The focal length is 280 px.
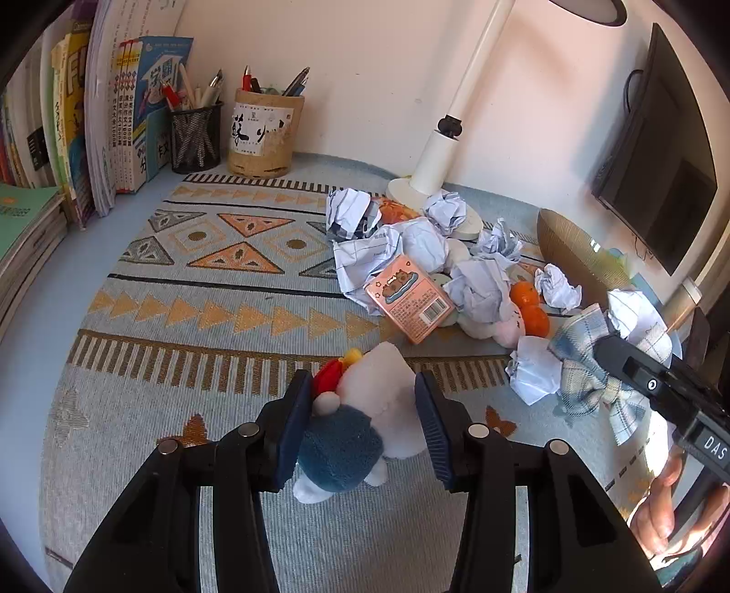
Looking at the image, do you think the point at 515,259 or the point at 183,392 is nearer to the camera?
the point at 183,392

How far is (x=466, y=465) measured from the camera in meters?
0.07

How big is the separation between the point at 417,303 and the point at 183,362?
16.6 cm

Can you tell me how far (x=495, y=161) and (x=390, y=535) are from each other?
0.57 meters

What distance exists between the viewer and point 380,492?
0.433ft

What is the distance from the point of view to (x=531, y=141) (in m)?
0.41

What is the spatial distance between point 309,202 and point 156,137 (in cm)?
25.4

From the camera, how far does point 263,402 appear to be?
5.96 inches

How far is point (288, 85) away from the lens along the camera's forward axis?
0.31 metres

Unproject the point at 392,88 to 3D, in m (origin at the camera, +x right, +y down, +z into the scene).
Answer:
(0.047, -0.335, 0.337)

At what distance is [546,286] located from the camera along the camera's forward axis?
11.34 inches

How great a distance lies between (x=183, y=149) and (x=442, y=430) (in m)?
0.43

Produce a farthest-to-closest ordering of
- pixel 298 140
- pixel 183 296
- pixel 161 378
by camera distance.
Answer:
pixel 298 140 > pixel 183 296 > pixel 161 378

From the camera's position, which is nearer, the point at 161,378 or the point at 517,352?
the point at 161,378

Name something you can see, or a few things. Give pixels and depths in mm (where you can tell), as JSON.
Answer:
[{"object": "white plush toy", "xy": [378, 397]}, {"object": "patterned cloth", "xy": [205, 273], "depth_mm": 204}, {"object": "pink card box", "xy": [408, 297], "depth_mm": 200}]

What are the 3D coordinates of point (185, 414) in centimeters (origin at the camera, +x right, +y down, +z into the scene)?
(-10.2, 6.3, 12.9)

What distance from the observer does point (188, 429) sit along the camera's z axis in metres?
0.12

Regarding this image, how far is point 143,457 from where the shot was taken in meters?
0.10
